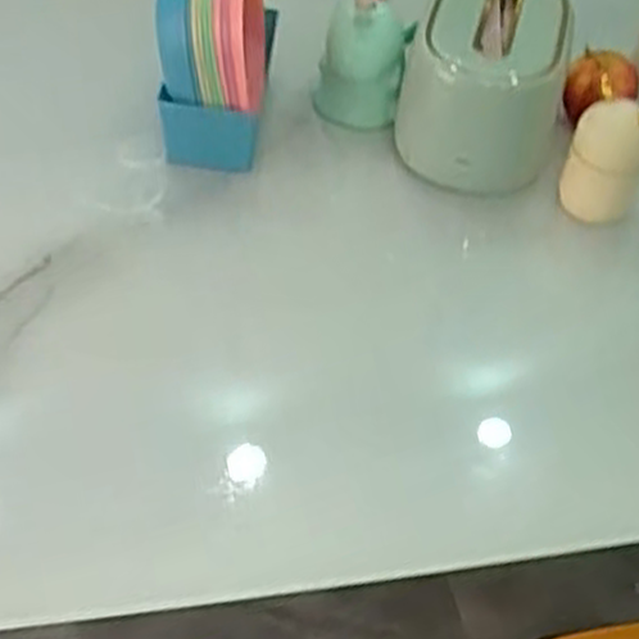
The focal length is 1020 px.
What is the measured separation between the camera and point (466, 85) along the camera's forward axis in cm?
80.6

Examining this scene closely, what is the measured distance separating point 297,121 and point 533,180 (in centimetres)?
21.4

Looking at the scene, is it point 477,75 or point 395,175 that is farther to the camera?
point 395,175

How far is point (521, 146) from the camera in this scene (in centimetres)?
80.0

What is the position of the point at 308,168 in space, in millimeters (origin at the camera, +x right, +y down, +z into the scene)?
(-10, -136, 933)

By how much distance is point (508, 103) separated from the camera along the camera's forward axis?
0.791 metres

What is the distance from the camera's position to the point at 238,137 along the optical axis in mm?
812

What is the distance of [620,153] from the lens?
0.794 meters

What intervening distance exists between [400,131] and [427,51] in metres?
0.083

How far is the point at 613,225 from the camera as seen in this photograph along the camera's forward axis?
32.88 inches

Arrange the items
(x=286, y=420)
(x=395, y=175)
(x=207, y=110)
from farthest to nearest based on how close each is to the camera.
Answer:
(x=286, y=420) > (x=395, y=175) > (x=207, y=110)

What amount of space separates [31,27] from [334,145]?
420 mm

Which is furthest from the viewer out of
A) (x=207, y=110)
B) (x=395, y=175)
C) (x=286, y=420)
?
(x=286, y=420)

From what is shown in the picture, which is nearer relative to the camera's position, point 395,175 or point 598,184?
point 598,184

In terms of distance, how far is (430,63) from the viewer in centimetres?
80.8

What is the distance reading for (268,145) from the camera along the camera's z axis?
91.0 cm

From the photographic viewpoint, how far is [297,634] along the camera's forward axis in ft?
4.532

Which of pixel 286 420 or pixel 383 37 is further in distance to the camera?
pixel 286 420

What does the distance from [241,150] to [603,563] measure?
89.8cm

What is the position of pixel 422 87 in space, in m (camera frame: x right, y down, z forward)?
(0.084, -0.187, 0.832)

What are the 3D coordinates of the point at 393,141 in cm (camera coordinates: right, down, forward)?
(6.5, -15.4, 89.4)

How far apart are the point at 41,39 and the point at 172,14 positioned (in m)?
0.421

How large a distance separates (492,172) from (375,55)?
0.477 feet
